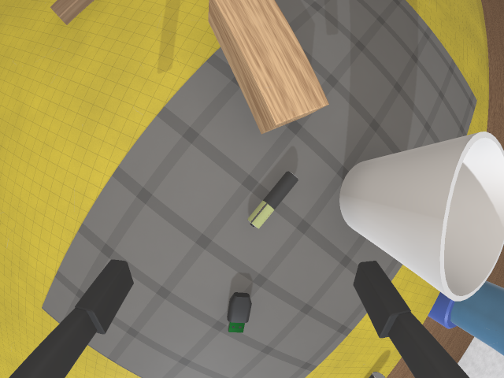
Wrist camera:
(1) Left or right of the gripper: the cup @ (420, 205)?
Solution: right
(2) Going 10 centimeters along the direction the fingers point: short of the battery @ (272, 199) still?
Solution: no
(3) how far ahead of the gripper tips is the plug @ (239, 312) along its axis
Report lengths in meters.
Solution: 0.045 meters
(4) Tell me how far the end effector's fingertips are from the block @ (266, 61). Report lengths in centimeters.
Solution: 11.6 centimeters
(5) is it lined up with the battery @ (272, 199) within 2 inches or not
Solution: yes
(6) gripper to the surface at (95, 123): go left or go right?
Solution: left
